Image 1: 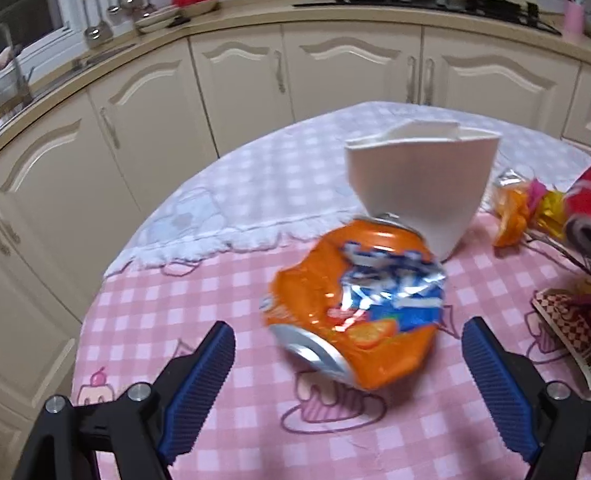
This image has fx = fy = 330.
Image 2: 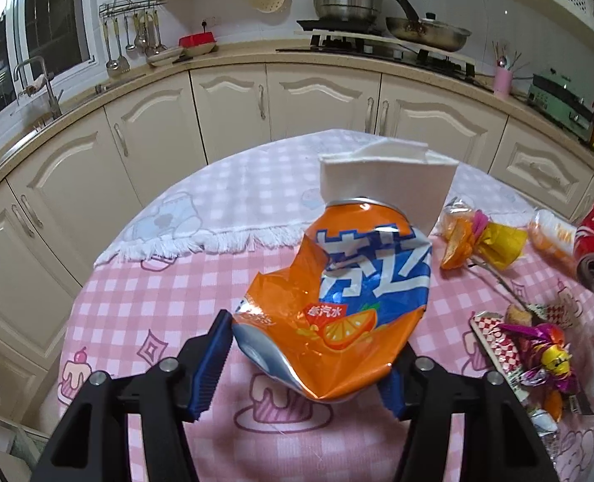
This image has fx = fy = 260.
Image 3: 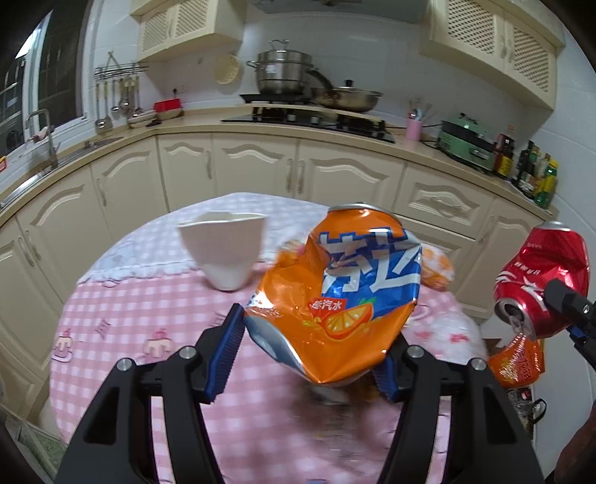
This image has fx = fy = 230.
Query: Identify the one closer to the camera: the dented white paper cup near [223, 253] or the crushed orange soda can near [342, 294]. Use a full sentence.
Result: Between the dented white paper cup near [223, 253] and the crushed orange soda can near [342, 294], the lens is nearest to the crushed orange soda can.
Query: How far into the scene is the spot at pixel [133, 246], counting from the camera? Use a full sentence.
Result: Looking through the camera, the spot at pixel [133, 246] is about 31.0 centimetres away.
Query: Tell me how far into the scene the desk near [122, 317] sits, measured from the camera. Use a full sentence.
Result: From the lens, the desk near [122, 317] is about 20.9 centimetres away.
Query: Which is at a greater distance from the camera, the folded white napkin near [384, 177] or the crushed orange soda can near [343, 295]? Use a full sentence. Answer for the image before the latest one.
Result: For the folded white napkin near [384, 177] versus the crushed orange soda can near [343, 295], the deeper object is the folded white napkin.
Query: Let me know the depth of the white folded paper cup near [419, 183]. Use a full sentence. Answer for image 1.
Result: The camera depth at the white folded paper cup near [419, 183] is 18.2 centimetres.
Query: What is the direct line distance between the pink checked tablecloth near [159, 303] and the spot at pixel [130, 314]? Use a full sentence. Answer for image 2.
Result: distance from the pink checked tablecloth near [159, 303] to the spot at pixel [130, 314] is roughly 2.7 centimetres
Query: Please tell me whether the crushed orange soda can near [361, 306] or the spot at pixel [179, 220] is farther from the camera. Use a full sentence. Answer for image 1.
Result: Of the two, the crushed orange soda can near [361, 306] and the spot at pixel [179, 220], the farther is the spot at pixel [179, 220].
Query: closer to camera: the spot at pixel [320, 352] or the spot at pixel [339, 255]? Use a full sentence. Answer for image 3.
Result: Comparing the spot at pixel [320, 352] and the spot at pixel [339, 255], the smaller distance from the camera belongs to the spot at pixel [320, 352].
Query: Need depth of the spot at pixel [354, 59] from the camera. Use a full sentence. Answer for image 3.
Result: Along the camera's viewing axis, the spot at pixel [354, 59] is 92.7 centimetres out.
